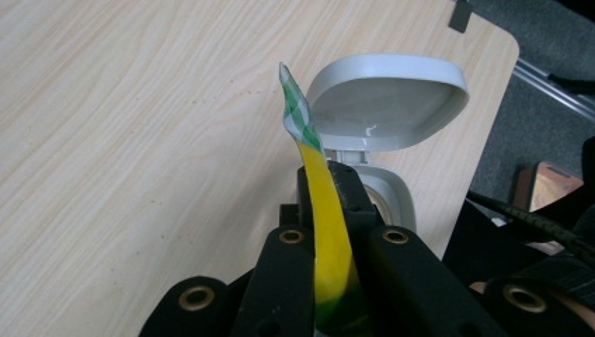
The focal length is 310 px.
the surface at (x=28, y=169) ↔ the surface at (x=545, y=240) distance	71 centimeters
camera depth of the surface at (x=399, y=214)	20 centimeters
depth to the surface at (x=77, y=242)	25 centimeters
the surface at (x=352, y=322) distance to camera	7 centimeters
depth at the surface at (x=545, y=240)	51 centimeters
